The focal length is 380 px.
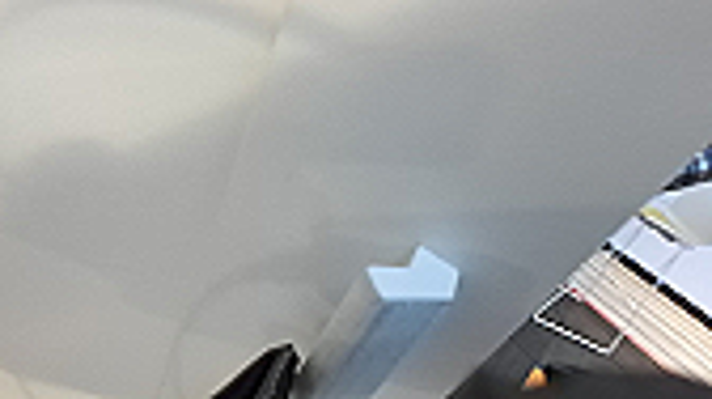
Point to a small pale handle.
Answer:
[408,290]

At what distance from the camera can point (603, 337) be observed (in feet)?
7.604

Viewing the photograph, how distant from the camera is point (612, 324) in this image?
2520 millimetres

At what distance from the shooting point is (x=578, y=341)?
2.166 m

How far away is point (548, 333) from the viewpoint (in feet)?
6.834
